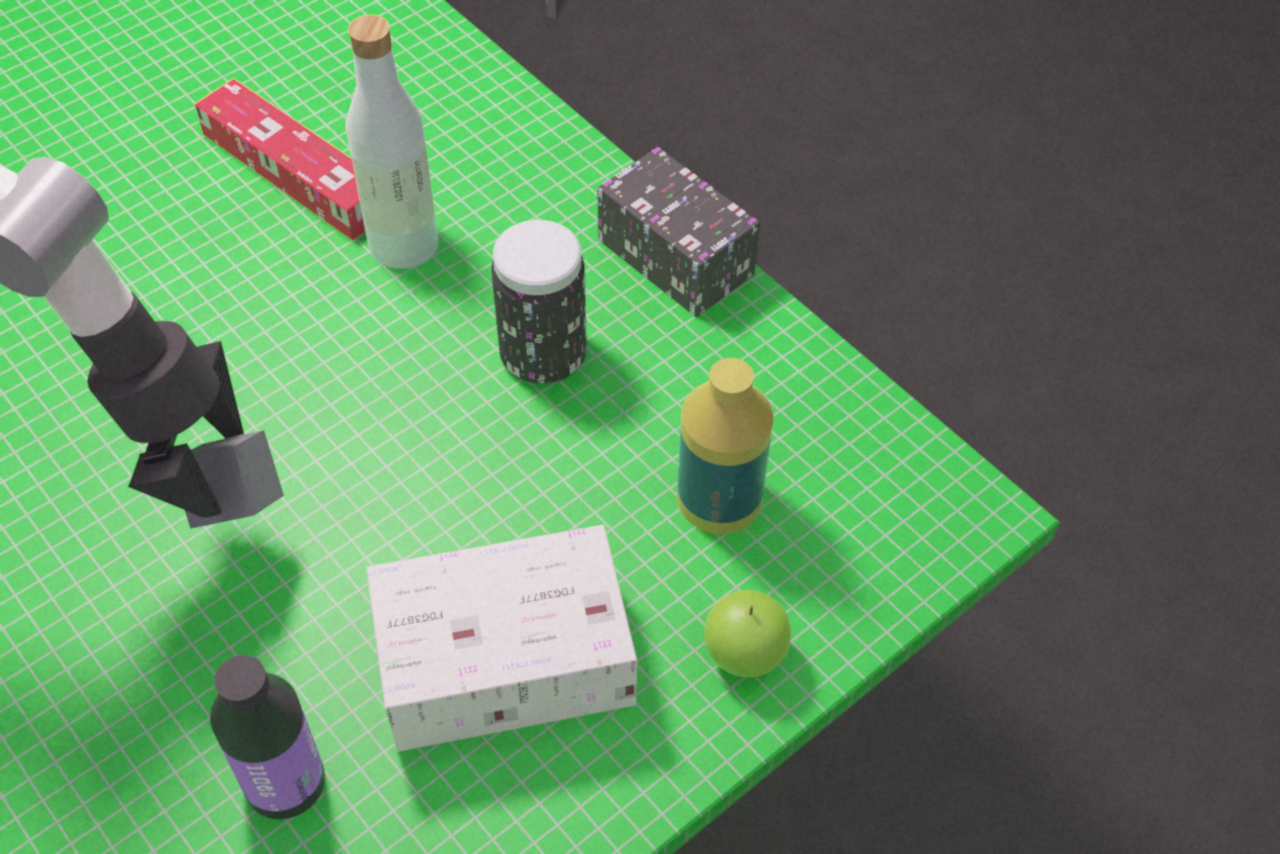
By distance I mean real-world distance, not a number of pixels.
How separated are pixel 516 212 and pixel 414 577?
417 millimetres

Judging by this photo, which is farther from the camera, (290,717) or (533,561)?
(533,561)

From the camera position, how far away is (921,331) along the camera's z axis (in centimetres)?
206.3

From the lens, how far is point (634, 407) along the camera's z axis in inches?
47.94

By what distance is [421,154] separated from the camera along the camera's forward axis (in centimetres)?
122.0

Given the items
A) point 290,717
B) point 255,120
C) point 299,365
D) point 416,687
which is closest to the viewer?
point 290,717

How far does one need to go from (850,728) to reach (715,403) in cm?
77.7

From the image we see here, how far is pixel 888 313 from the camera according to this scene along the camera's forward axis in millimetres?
2081

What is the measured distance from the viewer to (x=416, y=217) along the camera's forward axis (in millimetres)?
1260

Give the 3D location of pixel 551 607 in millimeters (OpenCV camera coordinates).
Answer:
(-60, 122, 1033)

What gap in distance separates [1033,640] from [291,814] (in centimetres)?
104.0

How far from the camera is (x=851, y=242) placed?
7.079ft

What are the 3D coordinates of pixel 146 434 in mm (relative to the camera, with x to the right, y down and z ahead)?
(-321, 5, 996)

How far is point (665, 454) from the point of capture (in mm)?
1191

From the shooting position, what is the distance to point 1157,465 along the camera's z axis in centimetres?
193.9

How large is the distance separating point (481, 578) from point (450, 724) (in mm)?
100

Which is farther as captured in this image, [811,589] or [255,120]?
[255,120]
